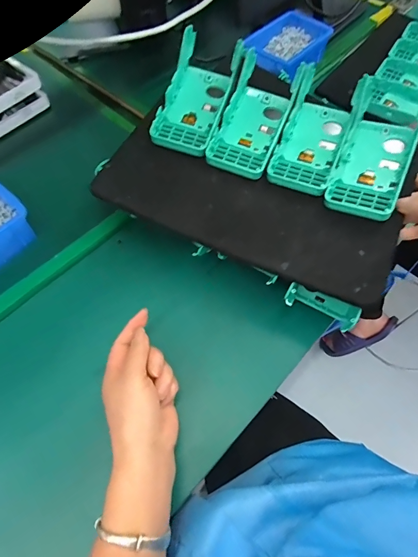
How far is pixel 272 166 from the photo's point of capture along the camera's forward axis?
1.390ft

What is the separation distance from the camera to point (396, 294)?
1.007m

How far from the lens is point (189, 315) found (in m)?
0.450

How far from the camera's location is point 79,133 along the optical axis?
0.534 m

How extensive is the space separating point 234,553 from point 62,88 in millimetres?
687

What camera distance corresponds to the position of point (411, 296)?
0.985 meters

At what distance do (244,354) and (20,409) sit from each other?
28.6 centimetres

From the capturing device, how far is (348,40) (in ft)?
2.256

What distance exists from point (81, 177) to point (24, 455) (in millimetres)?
391

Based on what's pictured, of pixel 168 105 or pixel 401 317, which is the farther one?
pixel 401 317

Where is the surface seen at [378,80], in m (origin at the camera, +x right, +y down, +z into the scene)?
(0.298, -0.348, 0.605)

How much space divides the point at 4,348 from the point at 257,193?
36.6cm

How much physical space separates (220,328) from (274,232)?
5.67 inches

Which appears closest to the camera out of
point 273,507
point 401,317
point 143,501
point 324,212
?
point 143,501

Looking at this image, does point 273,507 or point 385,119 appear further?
point 385,119

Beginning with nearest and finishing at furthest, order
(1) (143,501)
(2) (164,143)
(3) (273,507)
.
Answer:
(1) (143,501) < (3) (273,507) < (2) (164,143)

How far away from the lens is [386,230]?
1.248 ft

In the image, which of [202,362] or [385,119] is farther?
[385,119]

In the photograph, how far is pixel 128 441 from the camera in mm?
284

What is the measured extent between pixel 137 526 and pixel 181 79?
0.511 meters

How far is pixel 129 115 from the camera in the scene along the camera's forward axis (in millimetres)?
570

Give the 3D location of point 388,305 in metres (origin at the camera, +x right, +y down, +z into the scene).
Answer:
(0.533, 0.079, 1.025)

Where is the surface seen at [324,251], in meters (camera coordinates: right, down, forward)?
(0.127, -0.030, 0.378)
